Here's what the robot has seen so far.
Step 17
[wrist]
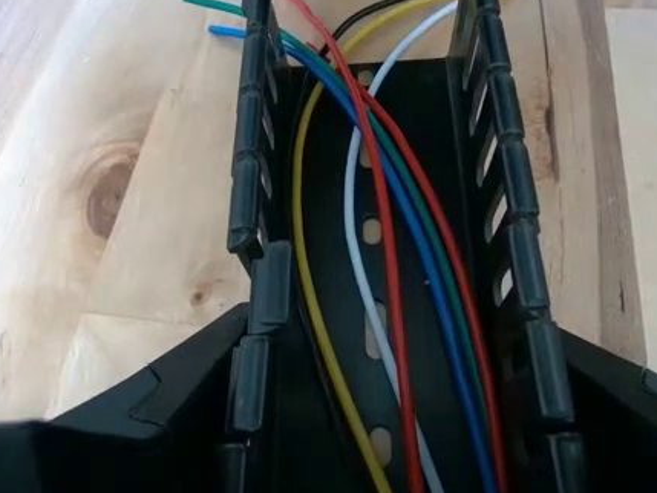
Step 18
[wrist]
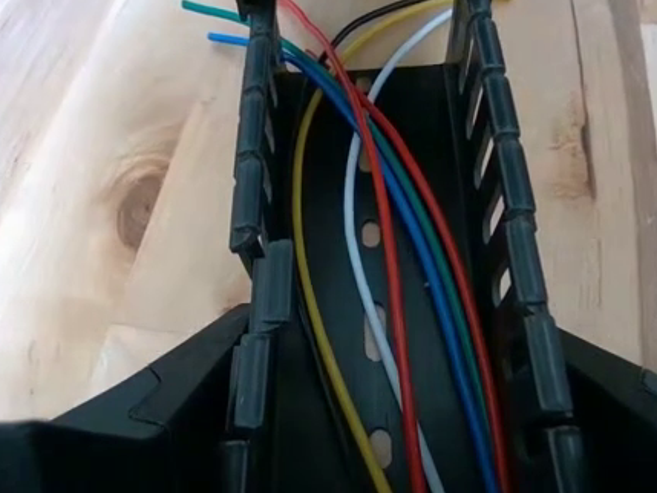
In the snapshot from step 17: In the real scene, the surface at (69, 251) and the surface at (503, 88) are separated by 0.112 meters, point to point.
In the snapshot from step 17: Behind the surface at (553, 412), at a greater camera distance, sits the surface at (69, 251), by 0.065 meters.
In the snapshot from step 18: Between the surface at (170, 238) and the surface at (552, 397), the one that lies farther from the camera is the surface at (170, 238).
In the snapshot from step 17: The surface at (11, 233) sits 0.135 meters from the camera.
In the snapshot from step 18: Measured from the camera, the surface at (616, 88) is 0.135 meters away.
